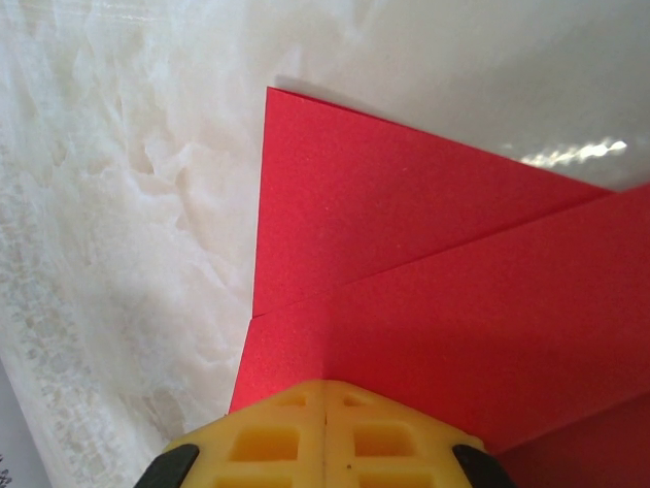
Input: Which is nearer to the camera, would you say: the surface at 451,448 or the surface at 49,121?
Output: surface at 451,448
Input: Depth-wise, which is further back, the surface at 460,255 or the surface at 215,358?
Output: surface at 215,358
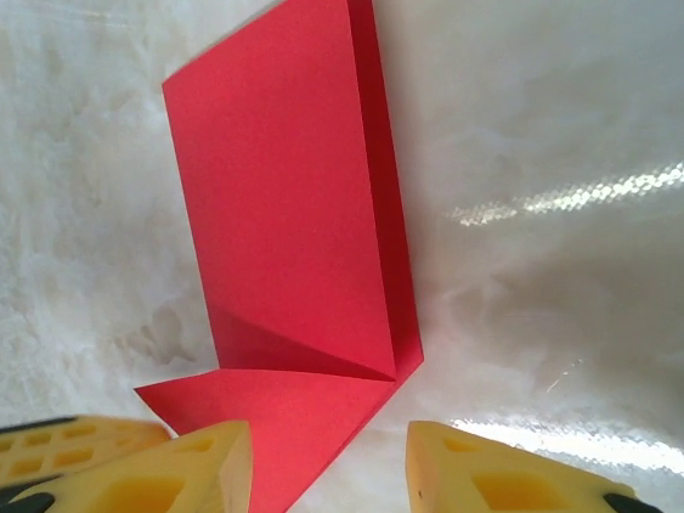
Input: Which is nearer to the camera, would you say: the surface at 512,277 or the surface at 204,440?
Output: surface at 204,440
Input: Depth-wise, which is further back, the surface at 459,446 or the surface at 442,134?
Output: surface at 442,134
